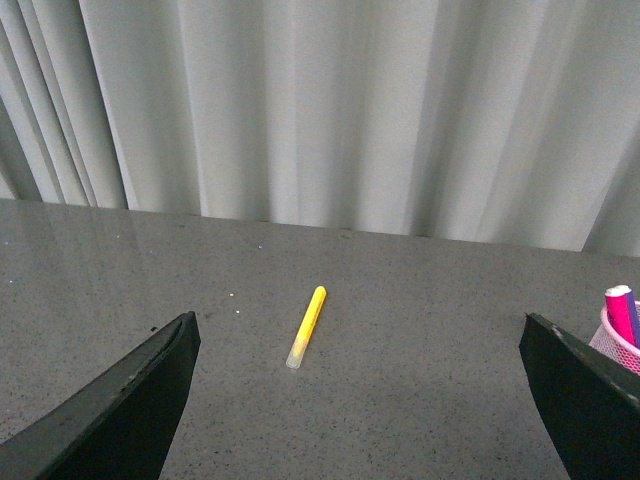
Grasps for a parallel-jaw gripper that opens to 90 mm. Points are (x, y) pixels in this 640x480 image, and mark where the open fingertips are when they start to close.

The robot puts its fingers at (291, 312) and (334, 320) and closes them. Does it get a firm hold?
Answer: Yes

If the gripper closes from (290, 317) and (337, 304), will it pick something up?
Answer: Yes

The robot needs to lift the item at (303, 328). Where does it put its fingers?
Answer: [[298, 315], [325, 321]]

